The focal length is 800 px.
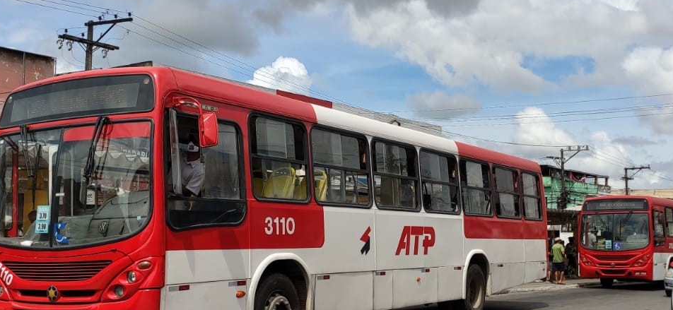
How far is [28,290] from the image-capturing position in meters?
8.40

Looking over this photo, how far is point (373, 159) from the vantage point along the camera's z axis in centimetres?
1183

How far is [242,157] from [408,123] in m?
7.34

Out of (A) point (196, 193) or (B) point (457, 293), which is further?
(B) point (457, 293)

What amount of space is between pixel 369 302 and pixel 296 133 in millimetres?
2836

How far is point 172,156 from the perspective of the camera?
27.1ft

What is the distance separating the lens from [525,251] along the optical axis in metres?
16.8

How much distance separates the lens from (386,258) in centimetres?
1181

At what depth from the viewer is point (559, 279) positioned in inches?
1184

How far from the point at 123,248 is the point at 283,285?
239 centimetres

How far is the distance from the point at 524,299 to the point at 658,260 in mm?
7514

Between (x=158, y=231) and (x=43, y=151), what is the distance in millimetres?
1717

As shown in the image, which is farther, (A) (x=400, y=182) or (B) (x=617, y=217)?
(B) (x=617, y=217)

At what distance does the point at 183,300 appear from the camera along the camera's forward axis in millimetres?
8305

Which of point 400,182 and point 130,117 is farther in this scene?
point 400,182

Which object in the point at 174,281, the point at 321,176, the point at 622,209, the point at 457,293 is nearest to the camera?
the point at 174,281

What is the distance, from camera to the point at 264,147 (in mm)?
9713

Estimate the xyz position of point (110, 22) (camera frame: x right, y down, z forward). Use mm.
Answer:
(-9168, -5391, 33165)

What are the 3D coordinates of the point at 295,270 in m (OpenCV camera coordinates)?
(-0.51, 1.47, 10.09)

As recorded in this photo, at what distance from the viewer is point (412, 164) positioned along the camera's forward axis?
12.8m

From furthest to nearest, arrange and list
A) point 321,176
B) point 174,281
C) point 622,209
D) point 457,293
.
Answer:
point 622,209 → point 457,293 → point 321,176 → point 174,281

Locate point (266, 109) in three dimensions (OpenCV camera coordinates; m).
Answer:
(-0.85, -0.55, 9.83)

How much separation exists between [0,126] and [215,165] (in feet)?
8.43
